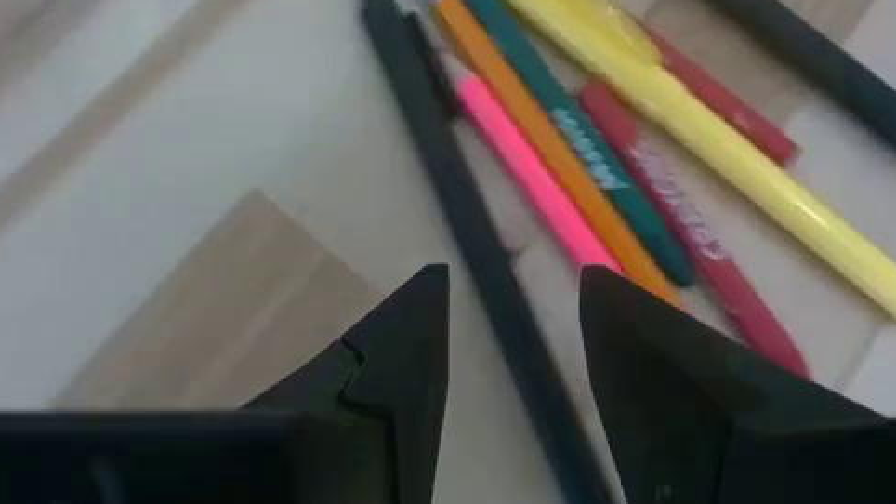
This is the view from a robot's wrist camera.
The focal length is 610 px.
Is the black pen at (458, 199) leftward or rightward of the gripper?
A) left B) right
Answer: A
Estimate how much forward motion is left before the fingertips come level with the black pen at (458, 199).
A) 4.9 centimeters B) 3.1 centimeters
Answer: B
